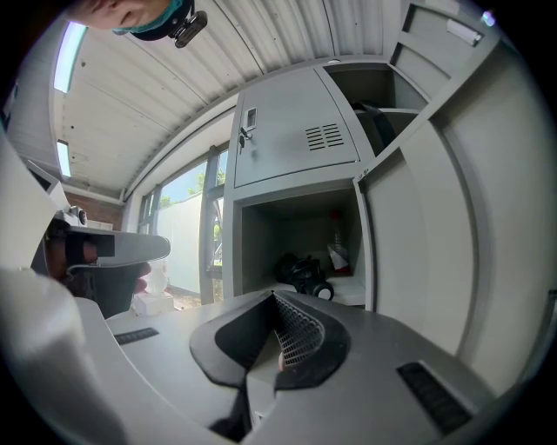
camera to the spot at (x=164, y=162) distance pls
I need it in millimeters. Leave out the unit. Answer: 1526
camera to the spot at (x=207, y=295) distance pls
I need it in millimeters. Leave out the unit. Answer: 1122
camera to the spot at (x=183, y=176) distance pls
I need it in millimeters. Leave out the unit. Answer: 1740
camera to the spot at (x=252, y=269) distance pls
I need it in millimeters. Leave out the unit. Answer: 308
